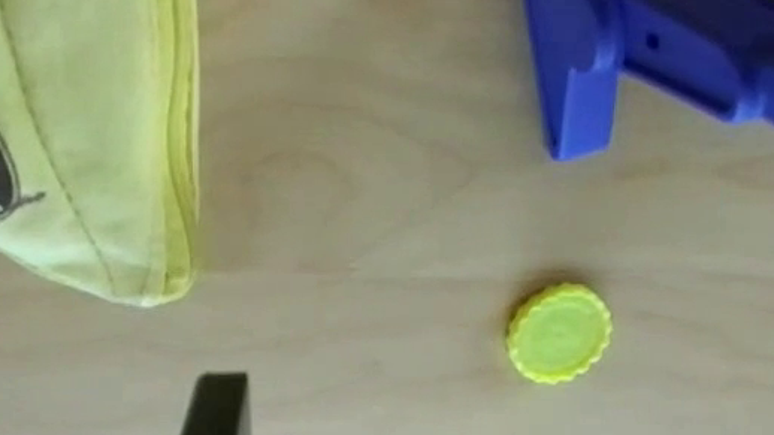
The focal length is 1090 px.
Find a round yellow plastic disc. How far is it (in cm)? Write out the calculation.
Position in the image: (559, 323)
Edge pixels: (519, 372), (597, 295)
Apparent span = √((597 − 519)² + (372 − 295)²) = 110 px
True span ≈ 3.2 cm
Depth = focal length × true span / apparent span = 1090 × 3.2 / 110 = 31.7 cm
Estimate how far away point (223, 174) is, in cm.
27.6
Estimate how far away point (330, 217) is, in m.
0.290
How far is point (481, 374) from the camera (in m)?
0.329
